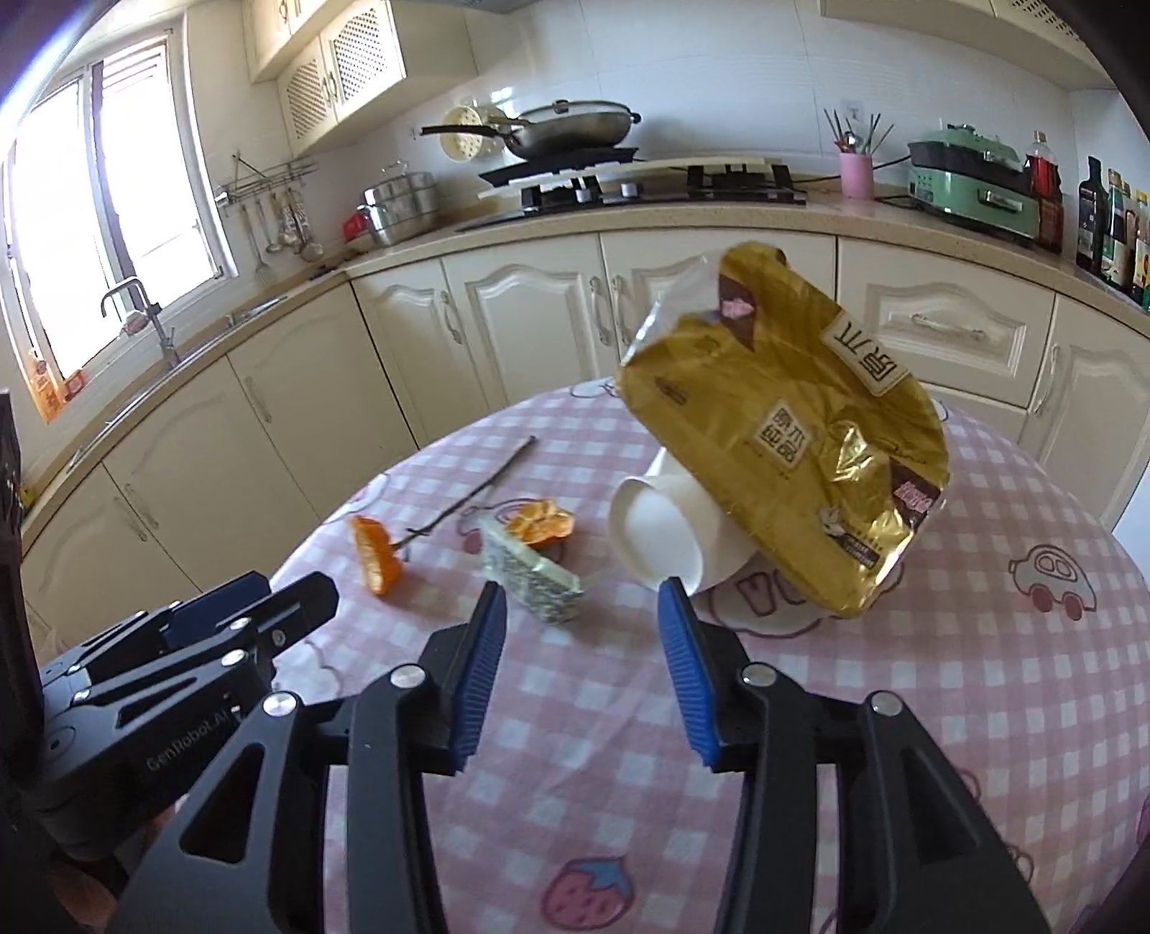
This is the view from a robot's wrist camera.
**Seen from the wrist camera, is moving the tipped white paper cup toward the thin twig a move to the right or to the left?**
Left.

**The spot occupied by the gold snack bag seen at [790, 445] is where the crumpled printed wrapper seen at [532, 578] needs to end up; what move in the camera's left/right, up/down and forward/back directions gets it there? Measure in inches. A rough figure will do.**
4 in to the right, 2 in up, 1 in back.

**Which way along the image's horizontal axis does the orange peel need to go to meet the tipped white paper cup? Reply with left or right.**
Right.

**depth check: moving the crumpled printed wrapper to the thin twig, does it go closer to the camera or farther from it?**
Farther.

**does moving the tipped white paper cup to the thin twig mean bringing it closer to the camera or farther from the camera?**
Farther.

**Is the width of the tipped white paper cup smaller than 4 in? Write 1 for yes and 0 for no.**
1

